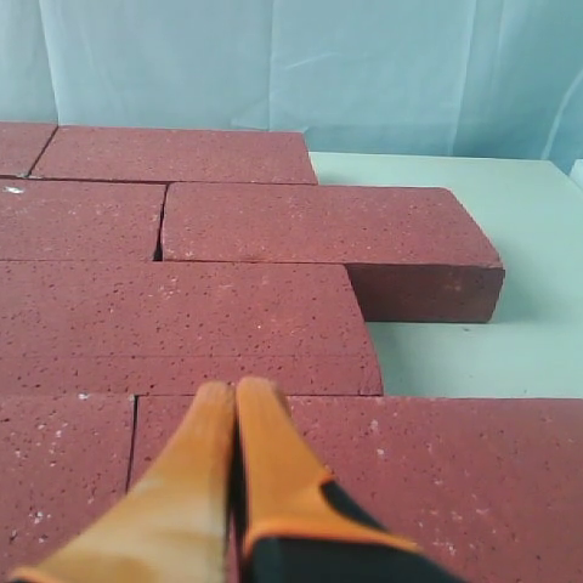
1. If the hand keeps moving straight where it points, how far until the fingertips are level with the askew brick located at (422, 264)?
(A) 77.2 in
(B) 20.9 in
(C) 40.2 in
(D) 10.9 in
(D)
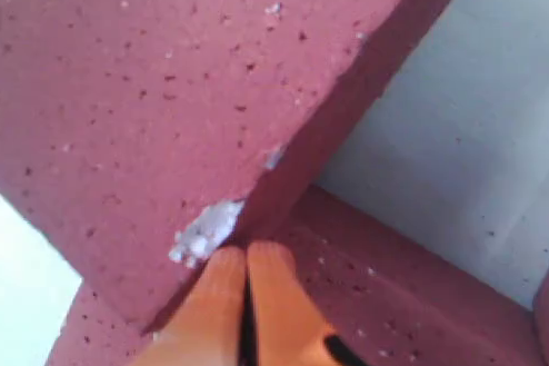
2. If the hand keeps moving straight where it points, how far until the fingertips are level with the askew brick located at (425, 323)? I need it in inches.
0.8 in.
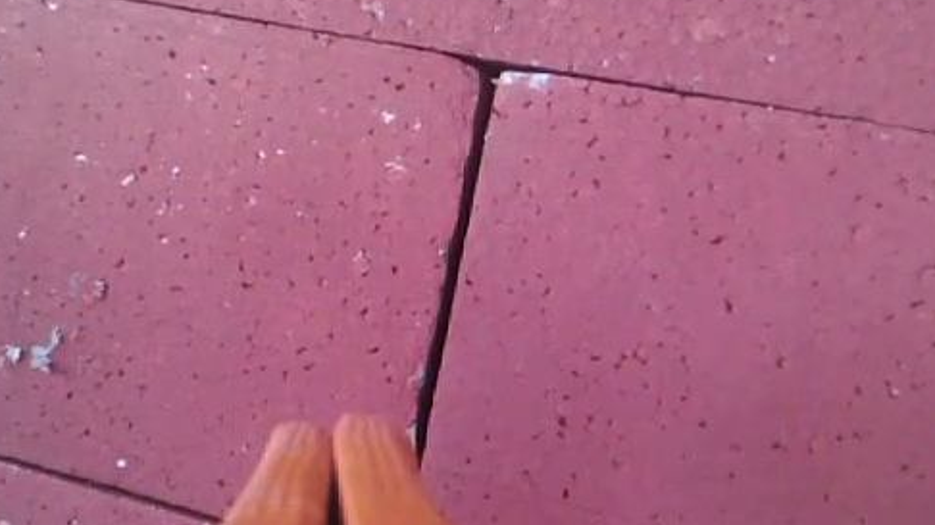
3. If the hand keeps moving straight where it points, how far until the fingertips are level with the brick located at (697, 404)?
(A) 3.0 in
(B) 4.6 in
(A)
